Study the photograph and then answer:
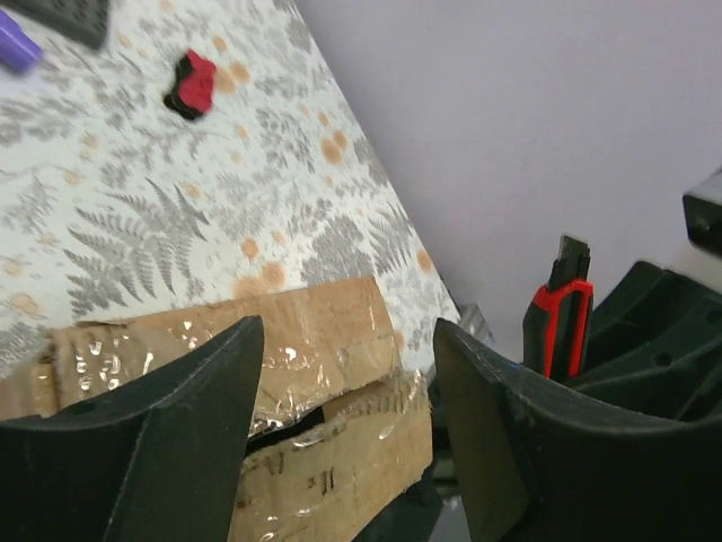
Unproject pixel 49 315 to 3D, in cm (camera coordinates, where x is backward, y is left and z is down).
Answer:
(-31.3, 21.7, 2.9)

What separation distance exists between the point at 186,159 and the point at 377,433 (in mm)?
358

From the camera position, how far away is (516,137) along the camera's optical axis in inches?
25.90

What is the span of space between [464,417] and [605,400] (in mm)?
166

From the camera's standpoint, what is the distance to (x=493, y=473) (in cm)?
9.0

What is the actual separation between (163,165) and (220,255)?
3.98 inches

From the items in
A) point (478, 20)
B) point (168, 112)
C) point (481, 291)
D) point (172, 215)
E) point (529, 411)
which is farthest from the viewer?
point (481, 291)

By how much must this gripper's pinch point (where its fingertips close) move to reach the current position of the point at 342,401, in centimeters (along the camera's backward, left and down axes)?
(-5.2, 0.3, 3.9)

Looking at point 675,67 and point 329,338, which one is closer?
point 329,338

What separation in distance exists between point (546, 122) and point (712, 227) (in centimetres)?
44.3

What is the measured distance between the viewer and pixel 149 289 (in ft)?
1.229

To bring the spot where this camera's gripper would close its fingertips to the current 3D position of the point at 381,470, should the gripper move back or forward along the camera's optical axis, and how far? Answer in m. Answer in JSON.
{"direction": "forward", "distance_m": 0.050}

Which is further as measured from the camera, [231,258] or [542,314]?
[231,258]

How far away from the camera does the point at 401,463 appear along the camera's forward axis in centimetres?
21.3

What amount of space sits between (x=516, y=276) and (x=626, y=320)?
0.511 m

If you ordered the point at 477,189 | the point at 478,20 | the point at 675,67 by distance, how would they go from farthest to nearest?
the point at 477,189 > the point at 478,20 > the point at 675,67

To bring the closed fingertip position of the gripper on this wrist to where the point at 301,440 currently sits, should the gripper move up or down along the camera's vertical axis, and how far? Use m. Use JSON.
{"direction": "down", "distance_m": 0.042}

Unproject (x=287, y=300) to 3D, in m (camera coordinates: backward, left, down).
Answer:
(-0.190, 0.028, 0.011)

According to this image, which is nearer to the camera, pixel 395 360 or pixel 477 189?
pixel 395 360

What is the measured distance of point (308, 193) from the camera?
570 mm

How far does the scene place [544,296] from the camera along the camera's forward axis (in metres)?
0.215

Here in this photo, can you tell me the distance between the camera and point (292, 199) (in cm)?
54.4

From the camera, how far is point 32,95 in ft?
1.153

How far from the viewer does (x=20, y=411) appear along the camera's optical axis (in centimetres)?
14.2

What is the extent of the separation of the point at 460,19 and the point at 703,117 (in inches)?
13.34

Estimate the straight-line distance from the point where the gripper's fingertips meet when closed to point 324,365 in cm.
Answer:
5.0

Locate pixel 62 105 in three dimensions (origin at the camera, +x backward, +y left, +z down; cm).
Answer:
(-36.7, 24.3, -14.2)
